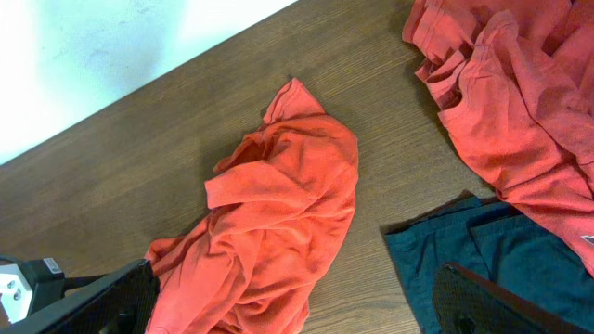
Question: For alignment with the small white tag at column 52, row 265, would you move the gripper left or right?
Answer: Left.

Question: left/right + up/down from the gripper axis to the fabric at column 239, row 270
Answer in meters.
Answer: Left by 0.068 m / down by 0.197 m.

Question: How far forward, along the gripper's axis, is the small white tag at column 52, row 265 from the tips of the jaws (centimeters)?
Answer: Roughly 16.2 cm.

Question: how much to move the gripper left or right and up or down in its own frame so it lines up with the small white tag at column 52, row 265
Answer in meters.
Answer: Left by 0.249 m / down by 0.148 m.

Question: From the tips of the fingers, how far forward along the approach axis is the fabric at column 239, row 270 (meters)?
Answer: Roughly 0.208 m.

